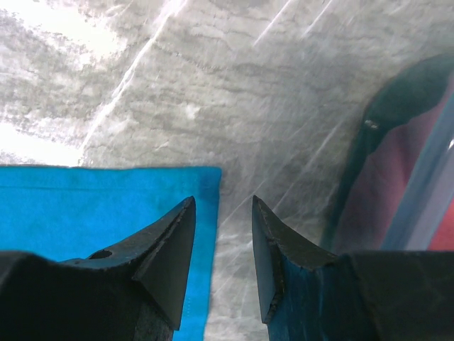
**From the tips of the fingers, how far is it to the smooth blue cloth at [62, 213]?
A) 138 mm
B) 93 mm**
B

